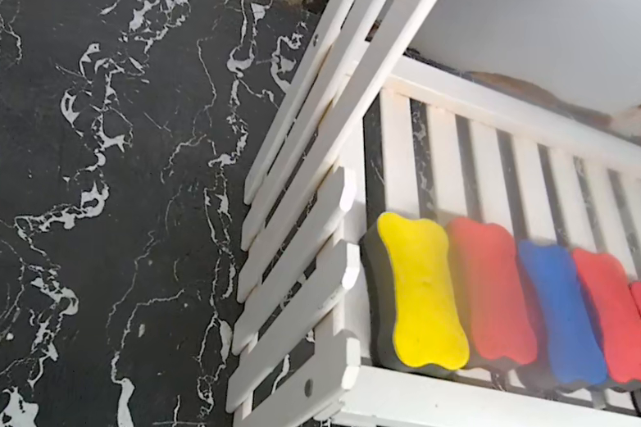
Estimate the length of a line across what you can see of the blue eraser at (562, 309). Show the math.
Actual span ~ 7.2 cm
Endpoints: (556, 245), (571, 389)
Apparent span = sqrt((571 - 556)**2 + (389 - 245)**2) = 145 px
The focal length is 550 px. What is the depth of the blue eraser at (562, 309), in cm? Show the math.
Depth = focal length * actual span / apparent span = 550 * 7.2 / 145 = 27.3 cm
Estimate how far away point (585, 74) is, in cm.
62.3
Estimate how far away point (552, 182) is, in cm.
35.0
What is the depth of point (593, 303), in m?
0.276
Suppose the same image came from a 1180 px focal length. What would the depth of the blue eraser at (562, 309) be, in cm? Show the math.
Depth = focal length * actual span / apparent span = 1180 * 7.2 / 145 = 58.6 cm
